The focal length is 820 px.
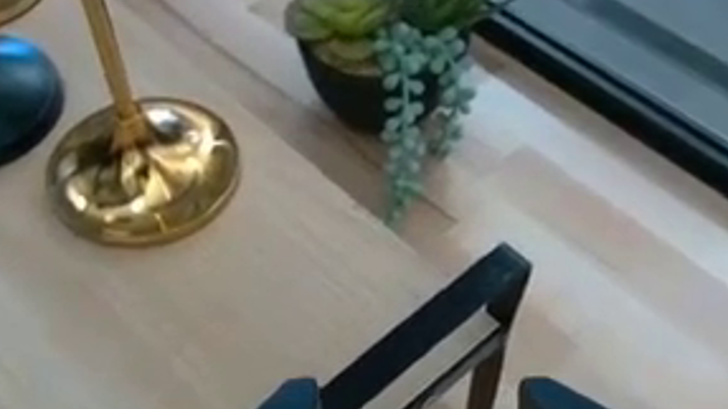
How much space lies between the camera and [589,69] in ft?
1.718

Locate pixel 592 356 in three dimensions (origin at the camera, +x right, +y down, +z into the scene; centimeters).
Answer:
(11.5, 7.7, 41.2)

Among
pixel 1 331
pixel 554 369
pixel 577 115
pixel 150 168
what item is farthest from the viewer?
pixel 577 115

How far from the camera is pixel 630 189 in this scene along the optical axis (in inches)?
18.94

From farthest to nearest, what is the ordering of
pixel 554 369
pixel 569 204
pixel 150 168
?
pixel 569 204
pixel 554 369
pixel 150 168

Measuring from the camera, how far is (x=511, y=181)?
48.5 centimetres

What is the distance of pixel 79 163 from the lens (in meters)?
0.281

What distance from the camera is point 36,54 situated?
32.3 centimetres

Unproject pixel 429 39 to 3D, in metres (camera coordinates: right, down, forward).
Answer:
(0.035, -0.088, 0.455)

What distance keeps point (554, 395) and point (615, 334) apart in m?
0.342

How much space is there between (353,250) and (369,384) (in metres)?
0.073

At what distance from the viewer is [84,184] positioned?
10.92 inches

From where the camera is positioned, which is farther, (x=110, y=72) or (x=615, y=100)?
(x=615, y=100)

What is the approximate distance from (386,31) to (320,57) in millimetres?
40

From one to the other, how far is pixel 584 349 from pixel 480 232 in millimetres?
88

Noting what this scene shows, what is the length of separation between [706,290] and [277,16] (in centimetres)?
33.2

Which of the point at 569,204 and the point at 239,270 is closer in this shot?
the point at 239,270

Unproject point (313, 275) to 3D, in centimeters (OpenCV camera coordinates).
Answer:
(-1.6, 2.3, 26.5)

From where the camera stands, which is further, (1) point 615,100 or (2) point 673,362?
(1) point 615,100

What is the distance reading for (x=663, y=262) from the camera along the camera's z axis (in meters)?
0.448

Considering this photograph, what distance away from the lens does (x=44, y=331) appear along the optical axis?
0.825ft

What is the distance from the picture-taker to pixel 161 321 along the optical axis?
0.834 feet
